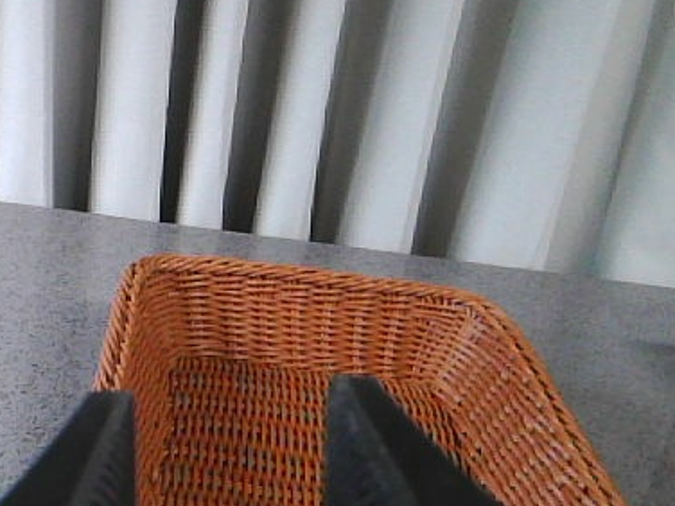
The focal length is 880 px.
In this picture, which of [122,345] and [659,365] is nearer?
[122,345]

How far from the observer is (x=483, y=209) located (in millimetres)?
802

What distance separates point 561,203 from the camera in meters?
0.796

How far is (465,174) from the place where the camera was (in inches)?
31.75

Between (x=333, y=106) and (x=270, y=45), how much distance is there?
2.96 inches

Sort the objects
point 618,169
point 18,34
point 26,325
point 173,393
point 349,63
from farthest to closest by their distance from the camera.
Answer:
1. point 618,169
2. point 349,63
3. point 18,34
4. point 26,325
5. point 173,393

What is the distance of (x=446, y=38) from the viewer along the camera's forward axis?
724 millimetres

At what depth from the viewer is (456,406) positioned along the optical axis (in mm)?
540

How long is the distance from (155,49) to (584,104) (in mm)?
356

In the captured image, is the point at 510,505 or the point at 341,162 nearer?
the point at 510,505

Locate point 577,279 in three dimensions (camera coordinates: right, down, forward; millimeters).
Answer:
(211, 22, 810)

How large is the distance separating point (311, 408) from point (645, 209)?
423 millimetres

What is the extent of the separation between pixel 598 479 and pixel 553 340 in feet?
0.931

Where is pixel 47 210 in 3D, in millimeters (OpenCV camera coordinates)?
(-245, -35, 726)

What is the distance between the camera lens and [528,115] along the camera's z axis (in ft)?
2.499

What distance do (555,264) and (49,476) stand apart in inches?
30.47

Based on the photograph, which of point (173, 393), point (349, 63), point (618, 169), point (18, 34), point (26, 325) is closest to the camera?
point (173, 393)

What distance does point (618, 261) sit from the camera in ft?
2.721

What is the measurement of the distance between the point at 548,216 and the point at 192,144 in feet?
1.042

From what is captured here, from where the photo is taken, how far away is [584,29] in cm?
72.5

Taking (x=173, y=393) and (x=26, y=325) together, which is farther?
(x=26, y=325)

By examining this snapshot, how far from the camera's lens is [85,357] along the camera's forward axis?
54.1 cm

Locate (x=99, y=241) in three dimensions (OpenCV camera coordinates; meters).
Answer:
(-0.191, -0.009, 0.693)
